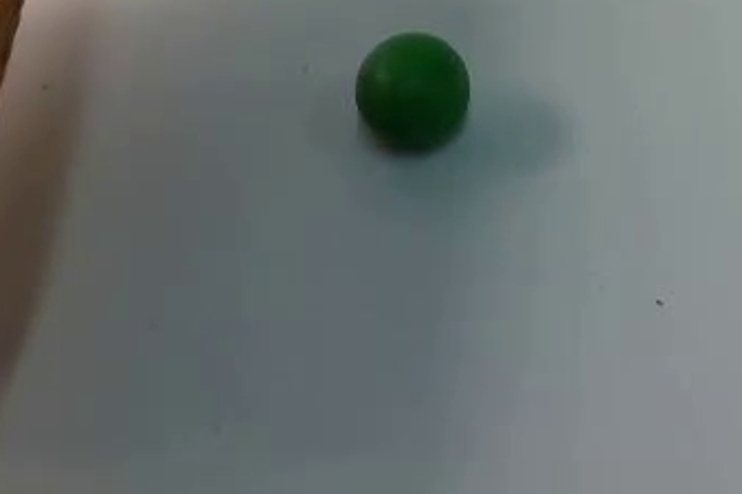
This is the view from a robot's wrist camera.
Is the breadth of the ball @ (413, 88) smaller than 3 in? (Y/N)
Y.
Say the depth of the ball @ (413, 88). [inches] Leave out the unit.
19.7
